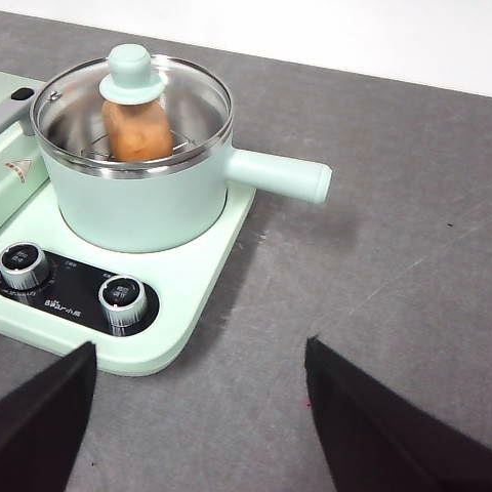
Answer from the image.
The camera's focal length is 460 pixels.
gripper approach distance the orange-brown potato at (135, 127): 27 cm
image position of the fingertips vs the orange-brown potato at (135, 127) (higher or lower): lower
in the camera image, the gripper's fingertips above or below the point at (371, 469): above
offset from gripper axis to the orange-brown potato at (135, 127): left 5 cm; up 3 cm
